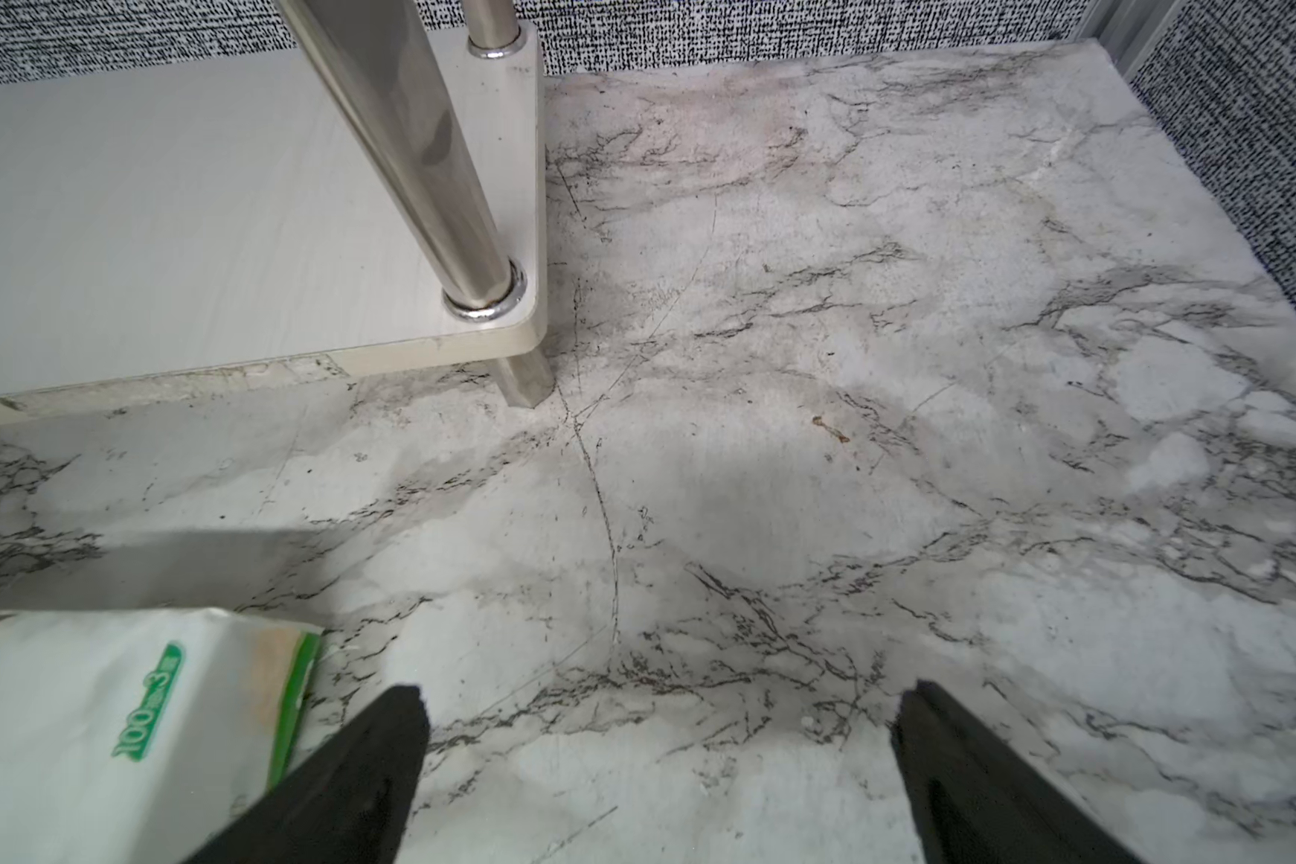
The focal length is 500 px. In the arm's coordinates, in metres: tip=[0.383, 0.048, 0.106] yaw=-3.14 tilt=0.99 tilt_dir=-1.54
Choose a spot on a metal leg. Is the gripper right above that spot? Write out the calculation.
Metal leg: at (523, 376)
Going straight down, the gripper lands at: (675, 732)
Offset right in the image ≈ -0.067 m
Offset up in the image ≈ 0.128 m
Image right, in the arm's axes = (cos(yaw), sin(yaw)) = (cos(-3.14), sin(-3.14)) = (-1.000, -0.002)
Image up, in the arm's axes = (-sin(yaw), cos(yaw)) = (0.002, -1.000)
Move = offset right × image right + offset up × image up = -0.067 × (-1.000, -0.002) + 0.128 × (0.002, -1.000) = (0.067, -0.128) m
New position = tip + move = (0.383, 0.048) + (0.067, -0.128) = (0.450, -0.080) m
Length of the move = √(0.067² + (-0.128)²) = 0.144 m
Lined up (within 0.02 m)? 0.144 ≥ 0.02, so no
